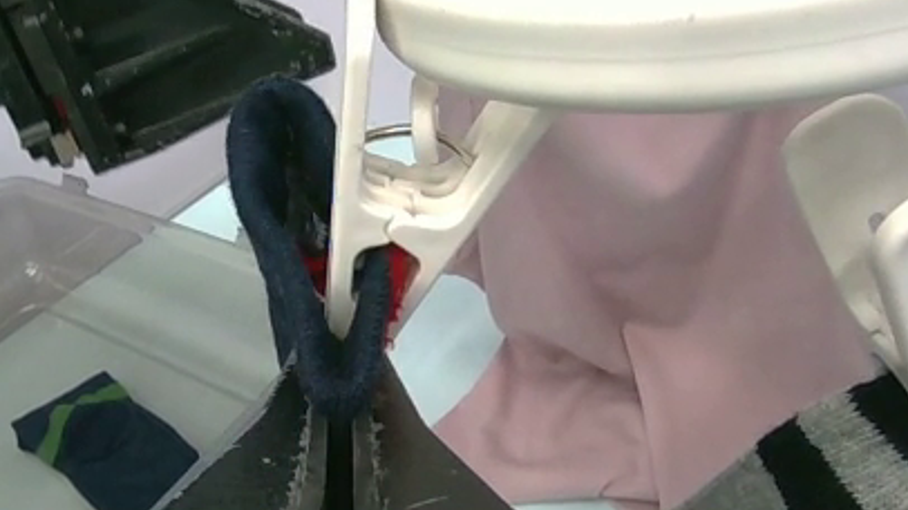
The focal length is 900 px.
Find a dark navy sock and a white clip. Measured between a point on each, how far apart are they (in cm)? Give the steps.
Dark navy sock: pixel (115, 448), depth ≈ 64.3 cm
White clip: pixel (423, 209), depth ≈ 12.8 cm
Gap across the image ≈ 19.7 cm
Depth gap = 64.3 - 12.8 = 51.5 cm
Straight-line distance = sqrt(gap across the image^2 + depth gap^2) = sqrt(19.7^2 + 51.5^2) = 55.1 cm
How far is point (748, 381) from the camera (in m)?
0.498
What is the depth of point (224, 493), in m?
0.090
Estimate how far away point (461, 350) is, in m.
0.714
